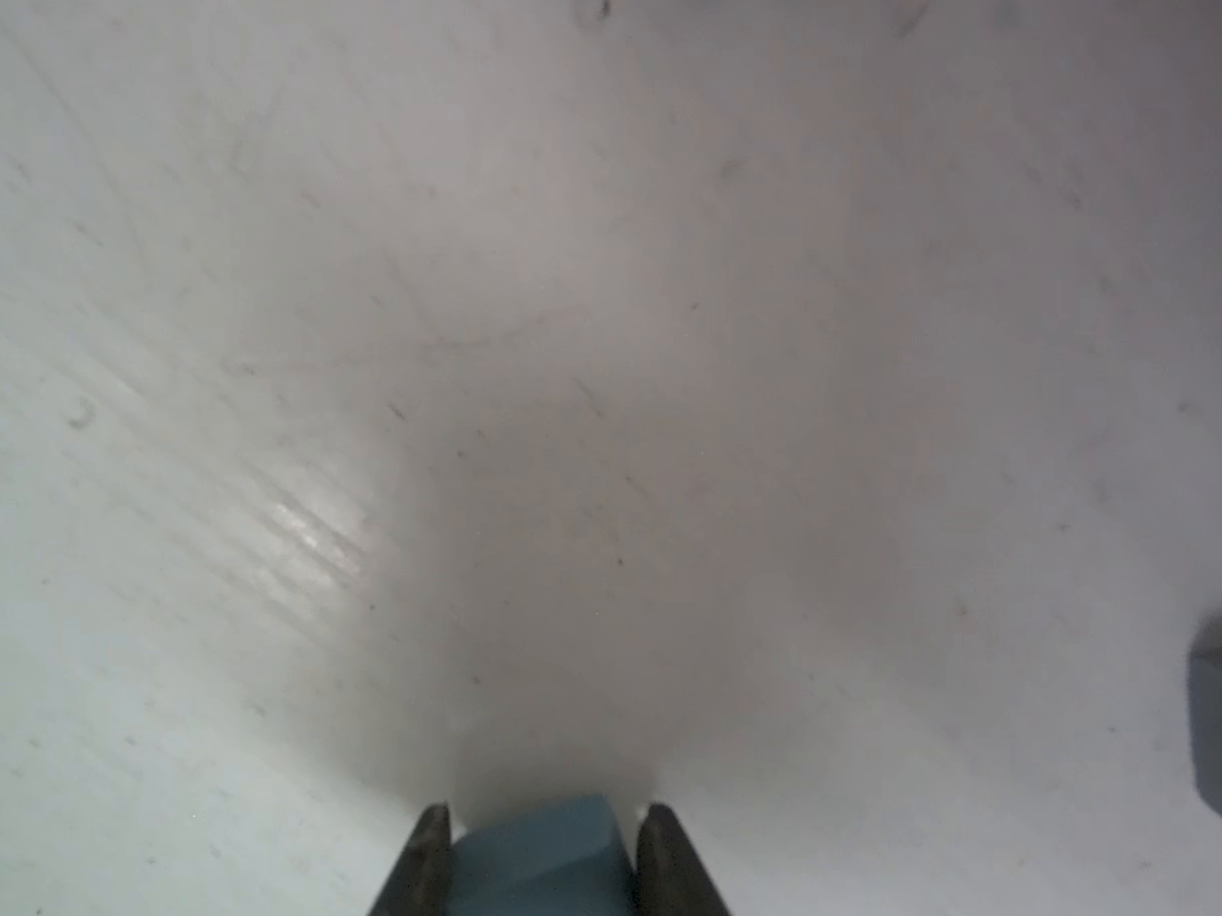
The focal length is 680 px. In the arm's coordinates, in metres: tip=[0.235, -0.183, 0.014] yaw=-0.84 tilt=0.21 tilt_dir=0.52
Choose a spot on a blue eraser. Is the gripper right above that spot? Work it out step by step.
Blue eraser: at (543, 904)
Where the gripper would land: (552, 838)
Error right in the picture ≈ -0.002 m
Error up in the picture ≈ -0.002 m
Picture right, in the arm's axes = (cos(yaw), sin(yaw)) = (cos(-0.84), sin(-0.84)) = (0.667, -0.745)
Picture up, in the arm's axes = (-sin(yaw), cos(yaw)) = (0.745, 0.667)
Move = error right · picture right + error up · picture up = -0.002 · (0.667, -0.745) + (-0.002) · (0.745, 0.667) = (-0.003, 0.000) m
Goal = tip + move = (0.235, -0.183) + (-0.003, 0.000) = (0.232, -0.183) m
Length of the move = √((-0.003)² + 0.000²) = 0.003 m
Lined up (within 0.02 m)? 0.003 < 0.02, so yes
